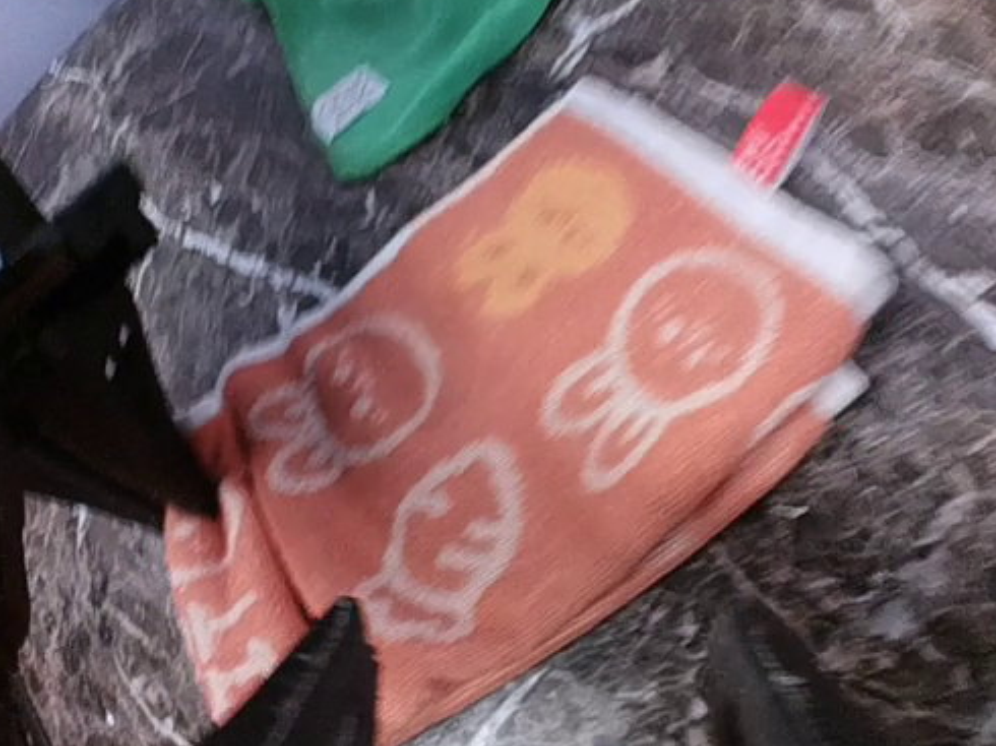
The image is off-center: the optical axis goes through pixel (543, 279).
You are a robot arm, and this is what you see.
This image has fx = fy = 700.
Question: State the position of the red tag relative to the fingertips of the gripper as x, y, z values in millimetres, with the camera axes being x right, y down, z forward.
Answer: (68, -95, 97)

